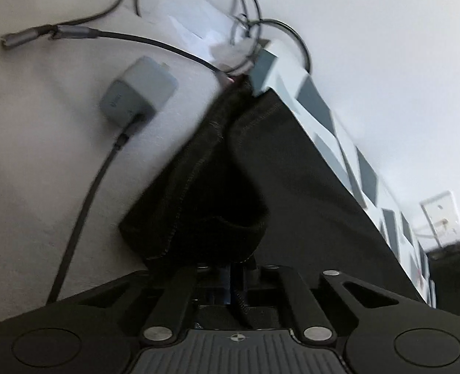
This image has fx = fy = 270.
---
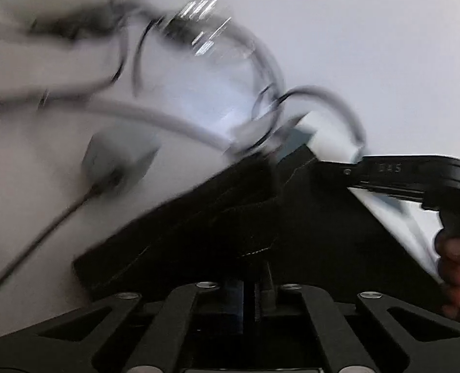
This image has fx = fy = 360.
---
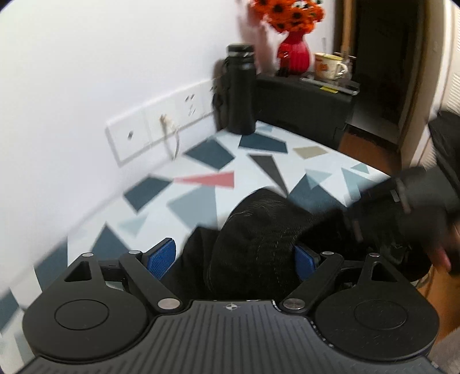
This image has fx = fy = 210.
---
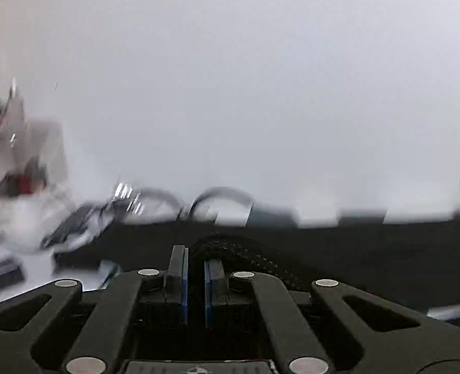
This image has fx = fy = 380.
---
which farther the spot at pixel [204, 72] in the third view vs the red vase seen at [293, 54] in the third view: The red vase seen at [293, 54] in the third view.
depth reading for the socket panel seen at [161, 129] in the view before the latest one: 16 in.
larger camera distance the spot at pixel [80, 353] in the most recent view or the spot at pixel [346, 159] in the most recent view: The spot at pixel [346, 159] in the most recent view.
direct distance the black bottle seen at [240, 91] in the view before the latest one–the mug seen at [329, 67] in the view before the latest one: 11 in.
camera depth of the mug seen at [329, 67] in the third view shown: 19 in.
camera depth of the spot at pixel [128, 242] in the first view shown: 5 in.
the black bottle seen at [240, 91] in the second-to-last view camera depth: 18 in.
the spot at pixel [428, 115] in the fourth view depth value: 27 in.
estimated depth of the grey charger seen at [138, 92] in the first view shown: 5 in.
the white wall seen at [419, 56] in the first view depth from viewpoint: 13 in.
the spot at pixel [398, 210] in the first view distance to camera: 23 in.
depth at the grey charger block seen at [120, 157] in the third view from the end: 8 in.
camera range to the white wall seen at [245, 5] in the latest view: 27 in.
